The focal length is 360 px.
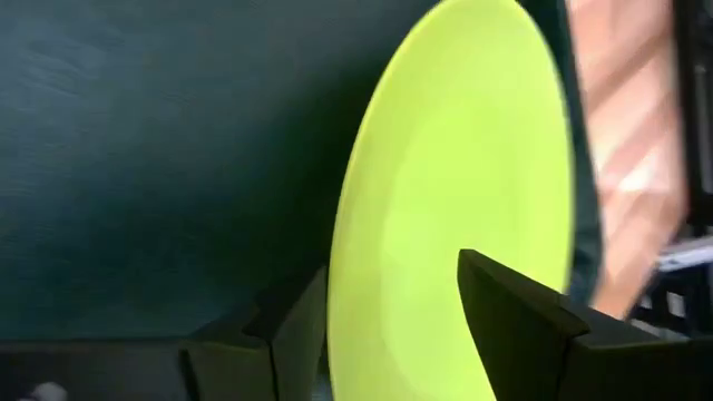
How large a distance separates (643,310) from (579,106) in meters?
0.53

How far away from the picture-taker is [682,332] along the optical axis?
574 mm

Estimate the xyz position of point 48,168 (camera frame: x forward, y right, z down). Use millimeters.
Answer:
(109, -95, -11)

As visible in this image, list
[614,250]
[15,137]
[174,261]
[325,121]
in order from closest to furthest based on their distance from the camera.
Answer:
[15,137], [174,261], [325,121], [614,250]

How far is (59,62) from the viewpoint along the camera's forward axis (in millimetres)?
109

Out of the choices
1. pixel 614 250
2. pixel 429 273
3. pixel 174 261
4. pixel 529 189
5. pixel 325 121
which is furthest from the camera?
pixel 614 250

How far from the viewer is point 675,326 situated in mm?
575

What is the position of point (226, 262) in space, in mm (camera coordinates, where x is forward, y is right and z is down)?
(142, -53, 23)

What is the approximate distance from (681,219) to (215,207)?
585 millimetres

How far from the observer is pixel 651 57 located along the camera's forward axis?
0.37 metres

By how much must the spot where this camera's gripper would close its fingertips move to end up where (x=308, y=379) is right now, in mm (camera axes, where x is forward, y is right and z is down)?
(-29, -22, 20)

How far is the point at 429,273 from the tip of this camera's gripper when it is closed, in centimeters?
8.1

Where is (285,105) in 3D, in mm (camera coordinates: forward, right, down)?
(151, -31, -41)

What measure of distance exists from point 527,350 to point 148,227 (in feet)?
0.40

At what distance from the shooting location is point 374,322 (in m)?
0.16

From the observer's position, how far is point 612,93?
32.7cm

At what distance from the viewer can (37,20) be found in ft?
0.35

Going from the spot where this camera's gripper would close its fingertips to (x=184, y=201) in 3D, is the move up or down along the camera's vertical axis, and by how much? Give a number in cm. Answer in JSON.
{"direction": "up", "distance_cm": 2.0}

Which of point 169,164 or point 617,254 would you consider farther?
point 617,254

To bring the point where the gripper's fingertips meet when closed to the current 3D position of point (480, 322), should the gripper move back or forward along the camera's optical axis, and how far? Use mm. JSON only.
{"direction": "back", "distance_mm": 20}

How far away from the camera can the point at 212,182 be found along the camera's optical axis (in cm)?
13.7

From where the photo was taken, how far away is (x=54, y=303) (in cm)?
11.2

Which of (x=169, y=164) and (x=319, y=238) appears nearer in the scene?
(x=169, y=164)

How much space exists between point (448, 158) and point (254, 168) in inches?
3.77

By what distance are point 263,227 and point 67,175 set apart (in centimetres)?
6.7

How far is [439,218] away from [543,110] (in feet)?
0.32

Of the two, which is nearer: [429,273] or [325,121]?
[325,121]
